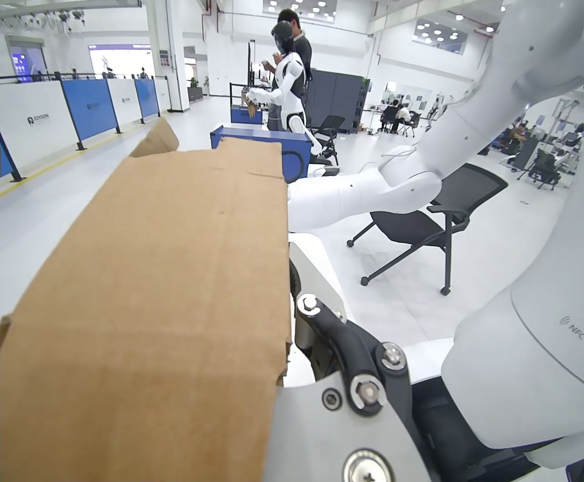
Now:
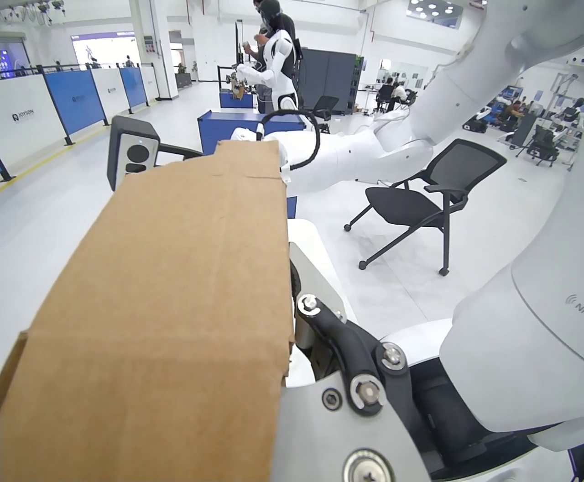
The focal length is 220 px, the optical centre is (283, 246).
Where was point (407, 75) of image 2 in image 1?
[411, 97]
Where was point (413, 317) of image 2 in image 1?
[414, 336]
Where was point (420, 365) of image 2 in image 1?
[422, 384]
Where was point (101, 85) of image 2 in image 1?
[116, 94]
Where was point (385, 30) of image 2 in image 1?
[391, 54]
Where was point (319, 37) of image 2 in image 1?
[327, 59]
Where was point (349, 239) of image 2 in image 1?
[352, 255]
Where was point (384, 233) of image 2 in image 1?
[386, 251]
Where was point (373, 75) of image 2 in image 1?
[378, 96]
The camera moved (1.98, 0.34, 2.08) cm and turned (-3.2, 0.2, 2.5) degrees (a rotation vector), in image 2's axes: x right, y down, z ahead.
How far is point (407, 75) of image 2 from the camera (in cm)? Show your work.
Match in image 1: (411, 97)
Lens distortion: too large to triangulate
Depth by eye ≈ 569.0 cm
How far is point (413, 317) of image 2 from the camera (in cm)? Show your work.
Match in image 1: (414, 336)
Lens distortion: small
Without the rotation = (414, 336) rotated by (3.2, -0.2, -2.5) degrees = (414, 316)
Parallax in x = 414 - 413 = 1 px, too small to triangulate
Depth by eye ≈ 122.3 cm
